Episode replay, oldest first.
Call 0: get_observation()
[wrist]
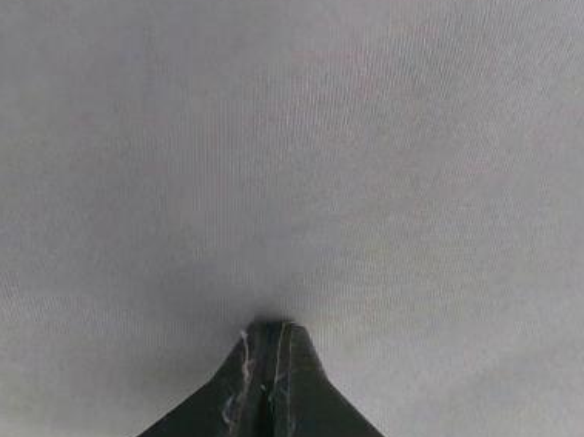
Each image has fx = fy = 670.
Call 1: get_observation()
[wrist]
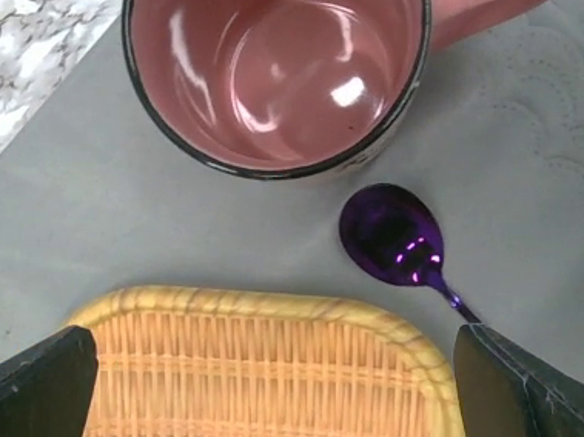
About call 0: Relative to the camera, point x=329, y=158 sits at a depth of 127 mm.
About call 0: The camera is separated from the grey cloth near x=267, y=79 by 118 mm.
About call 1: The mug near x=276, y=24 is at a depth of 296 mm.
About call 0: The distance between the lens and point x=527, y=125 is 129 mm.
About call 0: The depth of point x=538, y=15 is 118 mm.
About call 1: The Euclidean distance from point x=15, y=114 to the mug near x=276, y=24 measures 136 mm.
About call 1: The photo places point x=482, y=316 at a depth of 299 mm.
